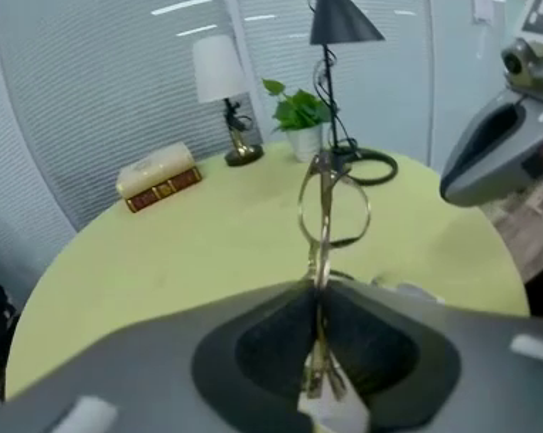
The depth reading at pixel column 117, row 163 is 84 cm.
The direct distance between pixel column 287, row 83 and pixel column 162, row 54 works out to 52 cm.
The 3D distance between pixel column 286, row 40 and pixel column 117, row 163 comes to 89 cm.
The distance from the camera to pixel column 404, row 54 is 78 cm.
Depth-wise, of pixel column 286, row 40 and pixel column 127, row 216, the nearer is pixel column 127, row 216.
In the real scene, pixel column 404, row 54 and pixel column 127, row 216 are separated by 140 cm, point to point.
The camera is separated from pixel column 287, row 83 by 79 cm.
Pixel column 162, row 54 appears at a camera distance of 64 cm.
